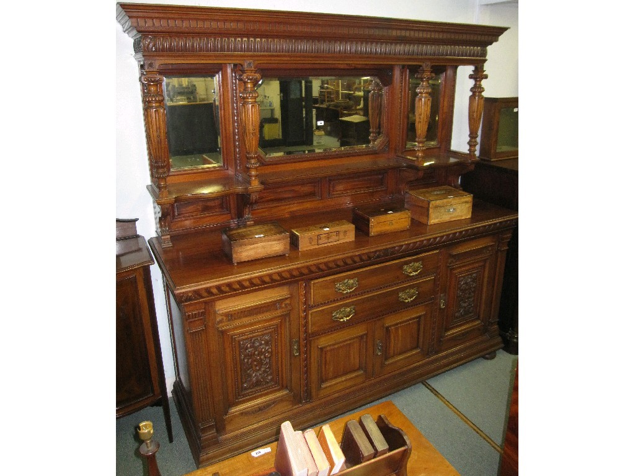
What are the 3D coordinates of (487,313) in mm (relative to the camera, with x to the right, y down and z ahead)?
(1170, 524, 3078)

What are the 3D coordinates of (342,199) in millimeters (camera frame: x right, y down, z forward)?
(157, -239, 2795)

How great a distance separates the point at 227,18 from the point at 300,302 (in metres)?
1.36

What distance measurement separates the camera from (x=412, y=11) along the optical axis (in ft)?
9.12

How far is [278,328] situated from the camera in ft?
7.38

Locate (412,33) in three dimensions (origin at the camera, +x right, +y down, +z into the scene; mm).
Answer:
(523, -1126, 2451)

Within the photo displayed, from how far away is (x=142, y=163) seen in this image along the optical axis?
93.0 inches

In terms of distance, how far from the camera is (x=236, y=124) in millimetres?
2387

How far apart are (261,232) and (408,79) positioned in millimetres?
1407

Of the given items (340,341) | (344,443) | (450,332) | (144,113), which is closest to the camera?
(344,443)

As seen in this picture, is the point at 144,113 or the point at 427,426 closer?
the point at 144,113

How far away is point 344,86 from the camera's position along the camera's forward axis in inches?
105

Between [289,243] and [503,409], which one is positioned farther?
[503,409]

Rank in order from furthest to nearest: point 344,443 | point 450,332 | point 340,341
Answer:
1. point 450,332
2. point 340,341
3. point 344,443

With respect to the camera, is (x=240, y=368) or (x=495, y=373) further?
(x=495, y=373)

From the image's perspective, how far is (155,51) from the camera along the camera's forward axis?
1931 mm

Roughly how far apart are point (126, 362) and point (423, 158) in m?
2.01

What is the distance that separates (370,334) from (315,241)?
656 mm

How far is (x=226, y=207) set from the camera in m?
2.47

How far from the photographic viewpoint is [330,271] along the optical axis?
2.28 m

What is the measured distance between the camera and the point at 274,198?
258cm

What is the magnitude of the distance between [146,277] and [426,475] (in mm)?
1466

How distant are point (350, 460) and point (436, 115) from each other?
7.50 feet
